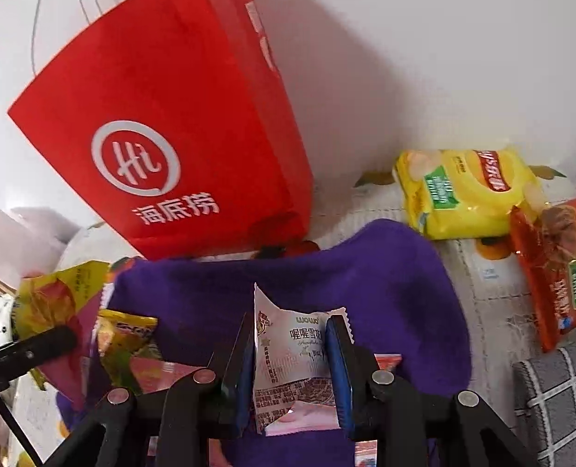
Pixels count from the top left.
Question: What's the depth to the spot at x=384, y=447? Roughly is fine. Reply in plain English.
Answer: In this image, the depth of the spot at x=384, y=447 is roughly 5 centimeters.

Question: I'd like the distance from the camera to the spot at x=186, y=154. Roughly is fine. Reply in plain English.
Answer: The camera is separated from the spot at x=186, y=154 by 20 centimeters.

Question: Along the viewing direction, how far away is the spot at x=166, y=263? Roughly is fine. Reply in plain English.
Answer: The range from the camera to the spot at x=166, y=263 is 29 centimeters.

Question: Give me the depth of the spot at x=63, y=342. Roughly is fine. Reply in plain English.
Answer: The range from the camera to the spot at x=63, y=342 is 13 centimeters.

Question: Say which is nearer to the lens: the spot at x=423, y=19 or the spot at x=475, y=77. Reply in plain English.
Answer: Between the spot at x=423, y=19 and the spot at x=475, y=77, the one more in the foreground is the spot at x=423, y=19.

